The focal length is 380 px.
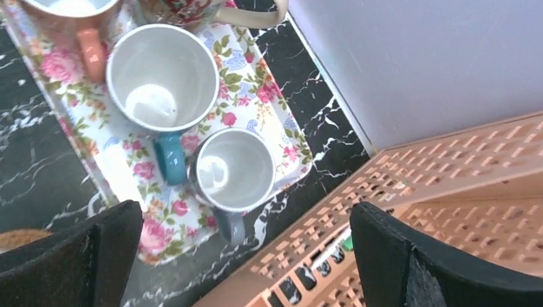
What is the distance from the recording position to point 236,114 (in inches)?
16.10

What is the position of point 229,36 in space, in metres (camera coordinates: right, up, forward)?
(-0.047, 0.129, 0.420)

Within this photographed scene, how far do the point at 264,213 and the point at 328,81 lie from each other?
0.602 ft

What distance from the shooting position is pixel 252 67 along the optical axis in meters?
0.42

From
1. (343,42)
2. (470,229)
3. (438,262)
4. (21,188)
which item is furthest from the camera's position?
(343,42)

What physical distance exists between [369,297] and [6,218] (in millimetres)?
319

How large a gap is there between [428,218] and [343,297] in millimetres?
140

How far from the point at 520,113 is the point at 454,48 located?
8.3 centimetres

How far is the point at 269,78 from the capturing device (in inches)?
16.52

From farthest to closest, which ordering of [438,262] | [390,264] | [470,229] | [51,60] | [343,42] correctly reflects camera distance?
[343,42] > [470,229] > [51,60] > [390,264] > [438,262]

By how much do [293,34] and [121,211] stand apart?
379 millimetres

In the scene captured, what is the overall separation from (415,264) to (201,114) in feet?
0.73

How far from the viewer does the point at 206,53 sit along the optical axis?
0.29 metres

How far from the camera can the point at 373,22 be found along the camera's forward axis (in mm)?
404

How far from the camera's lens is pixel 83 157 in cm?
34.1

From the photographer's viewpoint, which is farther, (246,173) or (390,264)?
(246,173)

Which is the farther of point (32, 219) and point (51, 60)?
point (51, 60)

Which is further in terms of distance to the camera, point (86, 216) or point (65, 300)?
point (86, 216)

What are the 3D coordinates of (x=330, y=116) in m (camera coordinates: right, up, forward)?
(0.072, 0.045, 0.465)

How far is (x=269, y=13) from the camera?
1.104ft

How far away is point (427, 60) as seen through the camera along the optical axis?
38.2cm

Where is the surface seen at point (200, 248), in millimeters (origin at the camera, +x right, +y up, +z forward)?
(-71, -96, 375)

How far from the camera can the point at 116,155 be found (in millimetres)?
352
